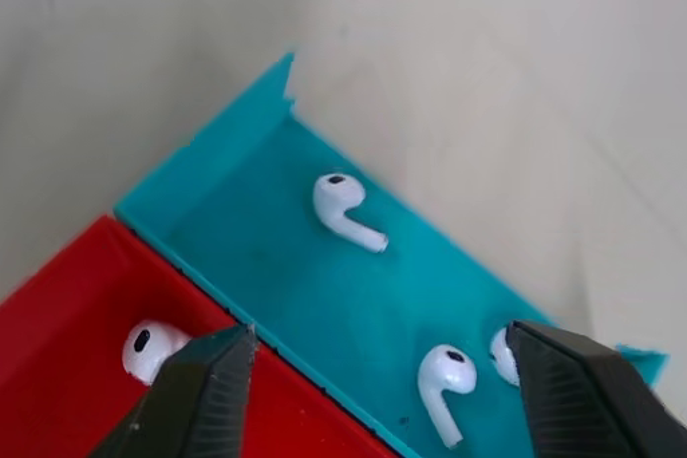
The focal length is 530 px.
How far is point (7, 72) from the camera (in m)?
0.17
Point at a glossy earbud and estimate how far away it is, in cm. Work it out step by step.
Position in the image: (151, 343)
Edges: (127, 371), (169, 326)
Size in the image = sqrt((169 - 127)^2 + (371 - 326)^2) = 62 px
Real size ≈ 1.7 cm
Depth = focal length * real size / size in the image = 530 * 1.7 / 62 = 14.5 cm
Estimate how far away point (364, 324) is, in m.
0.18
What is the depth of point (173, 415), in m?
0.07
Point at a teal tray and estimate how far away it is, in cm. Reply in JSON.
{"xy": [354, 316], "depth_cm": 18.2}
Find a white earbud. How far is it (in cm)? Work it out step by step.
Position in the image: (339, 193)
Edges: (327, 174), (362, 247)
Size in the image = sqrt((362 - 327)^2 + (247 - 174)^2) = 81 px
Real size ≈ 2.9 cm
Depth = focal length * real size / size in the image = 530 * 2.9 / 81 = 19.0 cm
